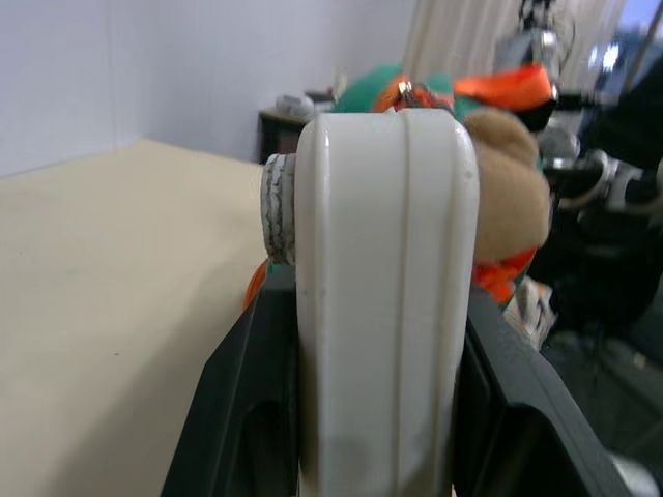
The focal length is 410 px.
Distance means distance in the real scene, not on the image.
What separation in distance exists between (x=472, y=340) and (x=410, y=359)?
0.011 meters

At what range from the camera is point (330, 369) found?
6.1cm

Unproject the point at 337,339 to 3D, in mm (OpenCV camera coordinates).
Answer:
(1, 13, 61)

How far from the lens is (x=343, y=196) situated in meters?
0.060

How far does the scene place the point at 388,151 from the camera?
61 mm

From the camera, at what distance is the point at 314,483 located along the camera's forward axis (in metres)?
0.064

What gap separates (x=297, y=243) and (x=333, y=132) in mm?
18

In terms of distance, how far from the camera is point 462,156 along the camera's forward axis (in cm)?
6.1

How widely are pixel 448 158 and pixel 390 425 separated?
0.134 feet

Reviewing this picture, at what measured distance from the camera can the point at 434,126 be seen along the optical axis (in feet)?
0.204

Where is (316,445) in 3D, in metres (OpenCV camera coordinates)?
(-0.002, 0.030, 0.063)

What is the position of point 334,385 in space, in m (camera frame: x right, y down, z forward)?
(0.000, 0.020, 0.061)

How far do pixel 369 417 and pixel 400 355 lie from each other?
0.011 meters

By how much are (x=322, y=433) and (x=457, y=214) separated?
3.9 cm

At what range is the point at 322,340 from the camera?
0.199 ft

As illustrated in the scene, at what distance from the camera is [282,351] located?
0.061 m

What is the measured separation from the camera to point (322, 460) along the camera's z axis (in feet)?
0.206
